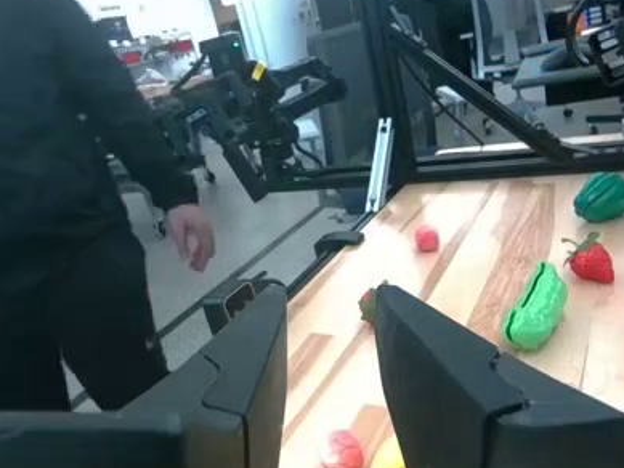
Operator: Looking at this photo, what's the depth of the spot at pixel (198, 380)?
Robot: Approximately 6.6 centimetres
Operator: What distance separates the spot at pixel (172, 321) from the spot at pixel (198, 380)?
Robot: Approximately 246.4 centimetres
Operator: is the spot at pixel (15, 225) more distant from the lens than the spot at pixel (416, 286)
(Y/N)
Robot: Y
